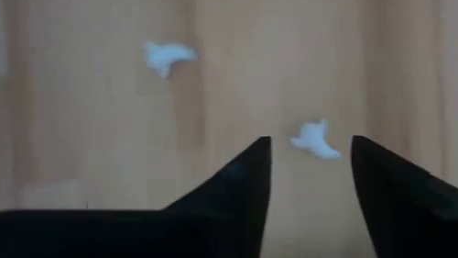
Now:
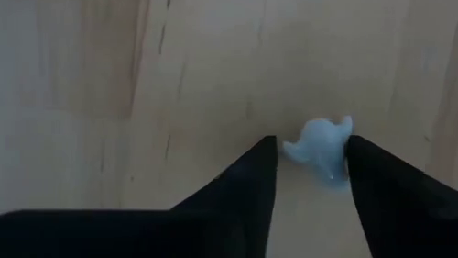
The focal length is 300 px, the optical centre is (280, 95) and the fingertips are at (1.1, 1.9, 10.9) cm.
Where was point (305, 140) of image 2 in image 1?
[303, 136]
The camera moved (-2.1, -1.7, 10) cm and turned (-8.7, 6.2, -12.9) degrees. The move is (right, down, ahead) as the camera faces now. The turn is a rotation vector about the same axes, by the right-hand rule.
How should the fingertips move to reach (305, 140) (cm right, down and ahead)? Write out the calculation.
In image 1: (303, 136)
Lens distortion: small
Corrected for the turn = (303, 136) rotated by (8.7, -6.2, 12.9) degrees = (266, 91)
Parallax in y = 91 - 140 = -49 px
Pixels from centre = 91 - 95 = -4 px
Depth = (focal length · move down - pixels from centre · move ahead) / parallax = (300 · (-1.7) - (-4) · 10) / (-49) = (-510 - (-40)) / (-49) = -470 / (-49) = 9.6 cm
Right of the camera = (x - centre x) · depth / focal length = (305 - 280) · 9.6 / 300 = 0.8 cm
Down from the camera = (y - centre y) · depth / focal length = (140 - 95) · 9.6 / 300 = 1.4 cm
From the fingertips = (right, down, depth) - fingertips = (0.8, 1.4, 9.6) - (1.1, 1.9, 10.9) = (-0.3, -0.5, -1.3) cm
Between the fingers? yes
